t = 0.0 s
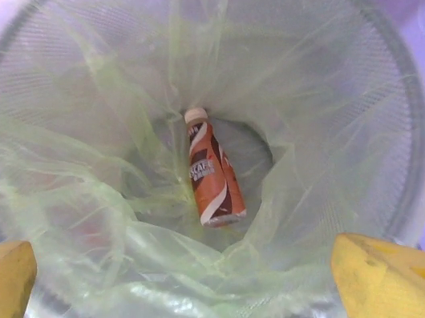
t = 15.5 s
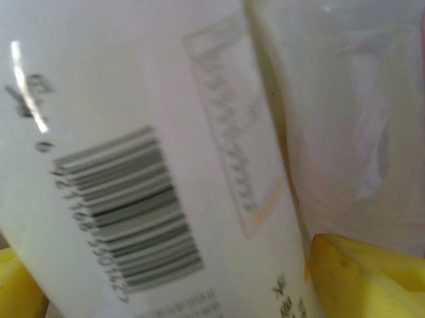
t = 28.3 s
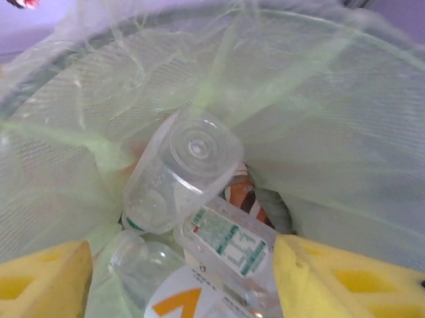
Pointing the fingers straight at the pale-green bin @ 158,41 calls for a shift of 0.4 inches left and 1.9 inches up.
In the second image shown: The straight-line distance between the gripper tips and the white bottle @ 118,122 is 2.6 inches.
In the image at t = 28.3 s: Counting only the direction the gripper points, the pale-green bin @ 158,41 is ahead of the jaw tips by 3.3 inches.
